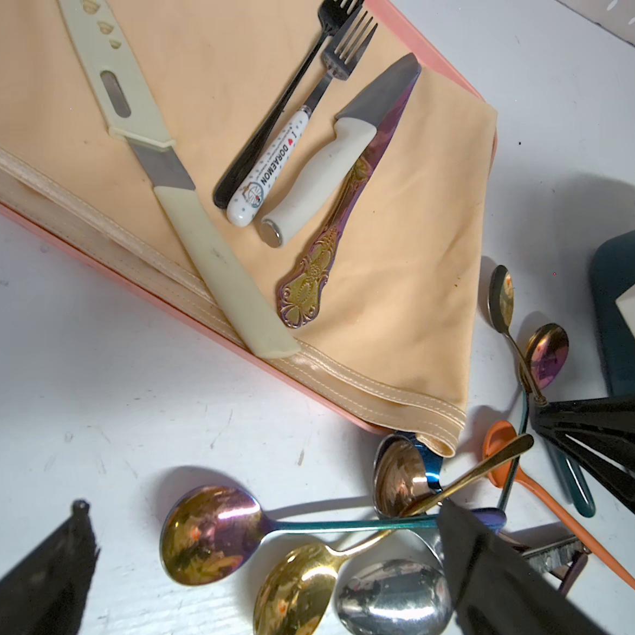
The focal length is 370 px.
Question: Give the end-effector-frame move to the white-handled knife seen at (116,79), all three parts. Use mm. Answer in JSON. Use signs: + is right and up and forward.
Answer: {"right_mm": -77, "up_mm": 105, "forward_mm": 154}

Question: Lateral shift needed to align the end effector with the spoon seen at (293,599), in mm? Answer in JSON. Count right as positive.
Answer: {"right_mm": 12}

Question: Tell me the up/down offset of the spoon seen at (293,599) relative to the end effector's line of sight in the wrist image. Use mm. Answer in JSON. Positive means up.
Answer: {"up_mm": -105}

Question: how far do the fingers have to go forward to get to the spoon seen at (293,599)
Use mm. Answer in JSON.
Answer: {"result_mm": 38}

